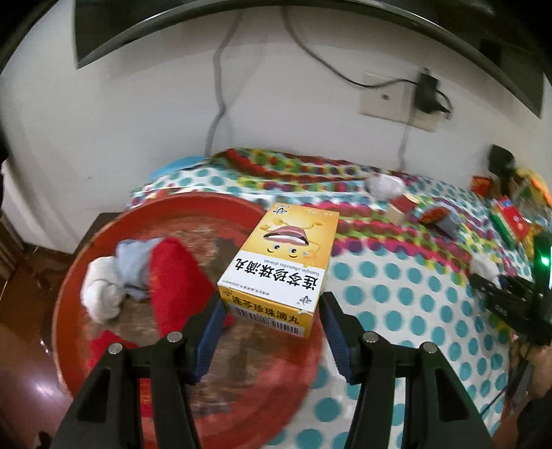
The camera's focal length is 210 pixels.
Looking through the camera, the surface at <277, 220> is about 13.9 cm away.
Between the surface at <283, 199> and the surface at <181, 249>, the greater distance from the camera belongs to the surface at <283, 199>.
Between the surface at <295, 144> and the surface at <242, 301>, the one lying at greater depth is the surface at <295, 144>.
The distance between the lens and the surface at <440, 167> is 35.0 cm.
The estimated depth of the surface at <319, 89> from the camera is 29.2 cm.
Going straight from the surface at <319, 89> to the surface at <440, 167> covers 32.2 cm.
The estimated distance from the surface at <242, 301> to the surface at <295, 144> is 35.6 cm.
